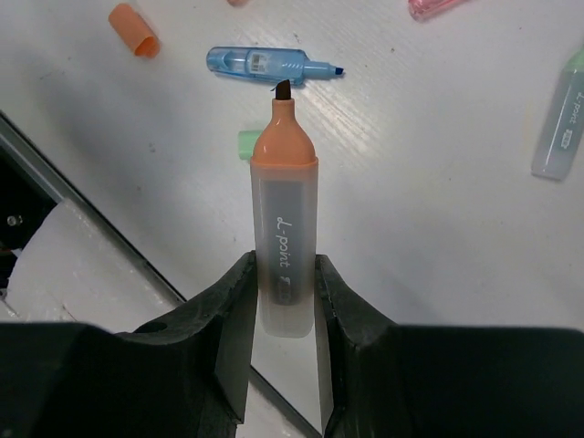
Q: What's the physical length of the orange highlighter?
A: Approx. 0.098 metres
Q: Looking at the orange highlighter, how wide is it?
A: Approx. 0.022 metres
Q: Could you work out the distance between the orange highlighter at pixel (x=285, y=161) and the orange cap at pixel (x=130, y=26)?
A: Approx. 0.267 metres
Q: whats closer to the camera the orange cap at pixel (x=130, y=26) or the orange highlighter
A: The orange highlighter
